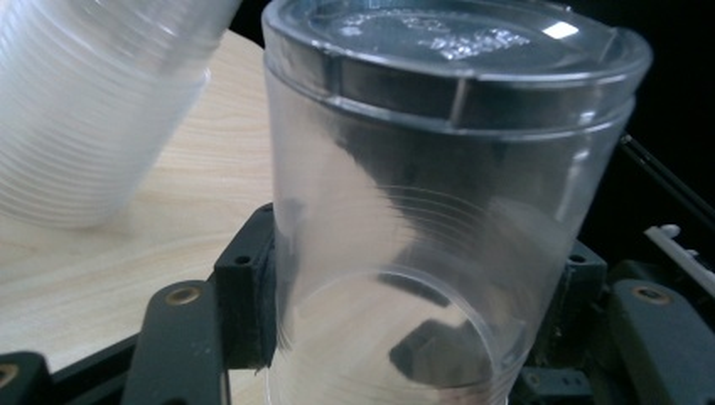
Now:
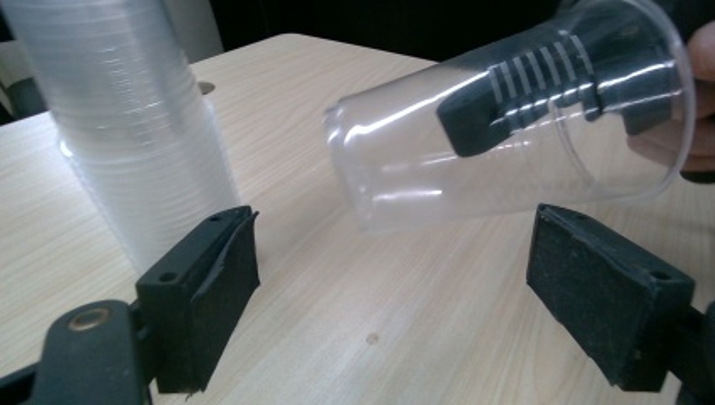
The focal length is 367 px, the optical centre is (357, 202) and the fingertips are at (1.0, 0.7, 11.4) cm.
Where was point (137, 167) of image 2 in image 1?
[92, 63]
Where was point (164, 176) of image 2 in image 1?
[111, 94]
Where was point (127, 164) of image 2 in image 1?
[85, 51]
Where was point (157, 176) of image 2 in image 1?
[103, 86]
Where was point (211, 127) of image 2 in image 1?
[193, 92]
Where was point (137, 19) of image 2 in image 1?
out of view
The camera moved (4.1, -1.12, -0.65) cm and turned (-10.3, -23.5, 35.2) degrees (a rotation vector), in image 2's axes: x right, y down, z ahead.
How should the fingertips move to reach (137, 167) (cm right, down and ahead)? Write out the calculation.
Match in image 1: (92, 63)
Lens distortion: small
Without the rotation = (92, 63) rotated by (10.3, 23.5, -35.2) degrees = (222, 137)
Parallax in x = 222 - 137 = 85 px
Pixels from centre = 222 - 357 = -135 px
Depth = (focal length × move right - pixels from centre × move ahead) / parallax = (367 × 4.1 - (-135) × (-0.65)) / 85 = (1504.7 - 87.75) / 85 = 1416.95 / 85 = 16.7 cm
Right of the camera ≈ -10.2 cm
Down from the camera ≈ -1.6 cm
From the fingertips = (right, down, depth) - fingertips = (-10.2, -1.6, 16.7) - (1.0, 0.7, 11.4) = (-11.2, -2.3, 5.3) cm
Would closing now pinch that exact spot? no
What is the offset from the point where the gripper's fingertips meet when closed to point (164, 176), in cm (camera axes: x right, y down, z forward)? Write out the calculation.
Match in image 1: (111, 94)
Lens distortion: small
Without the rotation = (111, 94) rotated by (10.3, 23.5, -35.2) degrees = (247, 149)
Parallax in x = 247 - 164 = 83 px
Pixels from centre = 247 - 357 = -110 px
Depth = (focal length × move right - pixels from centre × move ahead) / parallax = (367 × 4.1 - (-110) × (-0.65)) / 83 = (1504.7 - 71.5) / 83 = 1433.2 / 83 = 17.3 cm
Right of the camera = (x - centre x) × depth / focal length = (164 - 357) × 17.3 / 367 = -9.1 cm
Down from the camera = (y - centre y) × depth / focal length = (176 - 202) × 17.3 / 367 = -1.2 cm
From the fingertips = (right, down, depth) - fingertips = (-9.1, -1.2, 17.3) - (1.0, 0.7, 11.4) = (-10.1, -1.9, 5.9) cm
Would closing now pinch that exact spot? no
